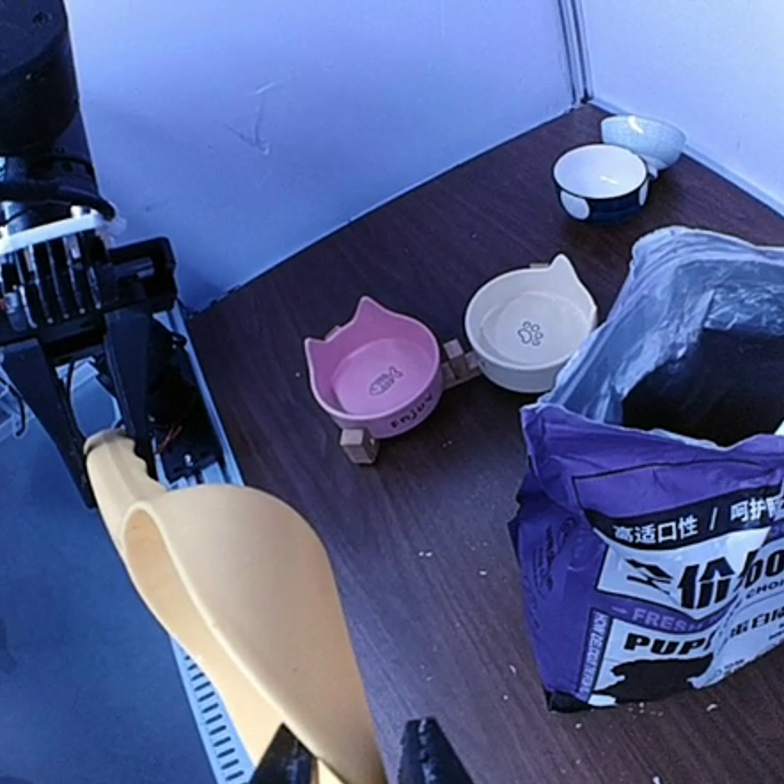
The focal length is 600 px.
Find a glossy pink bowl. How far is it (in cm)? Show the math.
Location: (373, 371)
Edge pixels: (325, 410), (430, 331)
Apparent size = √((430 − 325)² + (410 − 331)²) = 131 px
Real size ≈ 12.8 cm
Distance = focal length × real size ÷ apparent size = 600 × 12.8 ÷ 131 = 58.6 cm
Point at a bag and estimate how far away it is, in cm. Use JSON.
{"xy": [708, 495], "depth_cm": 20.0}
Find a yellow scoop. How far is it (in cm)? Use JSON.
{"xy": [227, 566], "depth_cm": 9.9}
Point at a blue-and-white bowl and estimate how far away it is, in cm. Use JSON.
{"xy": [602, 178], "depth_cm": 60.7}
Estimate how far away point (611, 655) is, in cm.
28.5
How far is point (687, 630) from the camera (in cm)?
23.5
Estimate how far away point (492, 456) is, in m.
0.538
